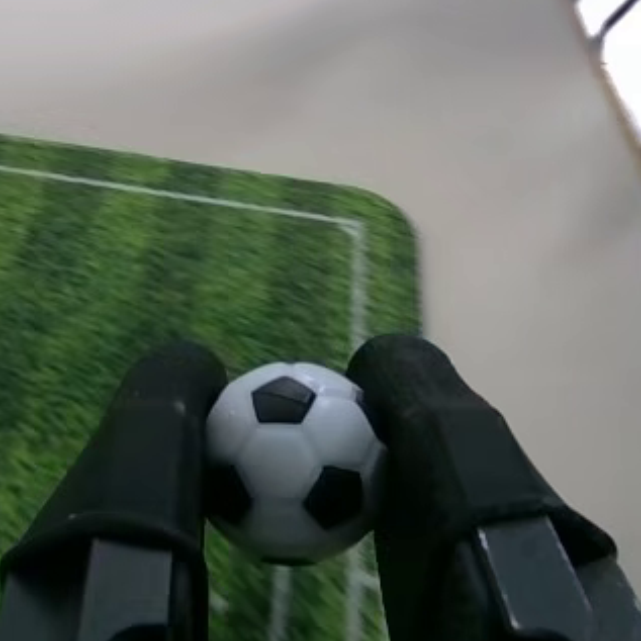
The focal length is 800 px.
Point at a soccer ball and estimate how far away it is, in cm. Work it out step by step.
Pixel: (292, 460)
Edges: (296, 362), (296, 563)
Apparent size = 563 − 362 = 201 px
True size ≈ 2.1 cm
Depth = focal length × true size / apparent size = 800 × 2.1 / 201 = 8.4 cm
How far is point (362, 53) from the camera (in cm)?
24.3
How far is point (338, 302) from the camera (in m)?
0.17
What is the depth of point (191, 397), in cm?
8.2
